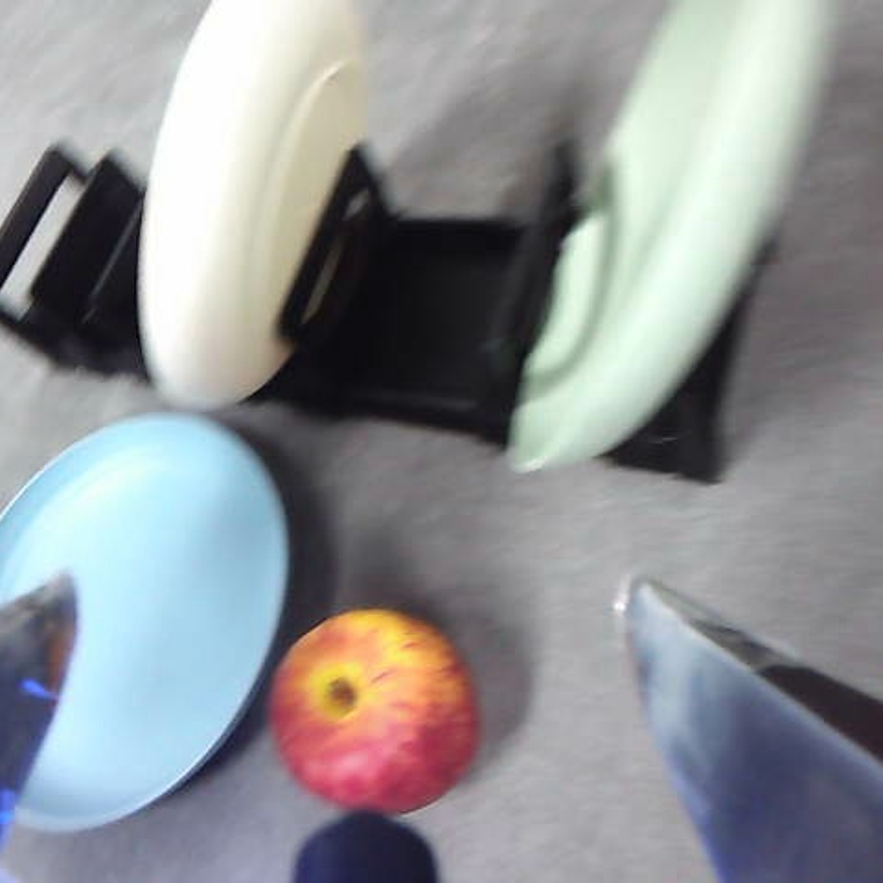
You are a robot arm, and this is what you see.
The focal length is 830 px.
Can I get the width of the apple at [374, 707], in inches? Tell me briefly. -> Best guess: 2.9 inches.
Camera distance of the apple at [374, 707], in inches? Answer in a sentence. -> I'd say 11.0 inches.
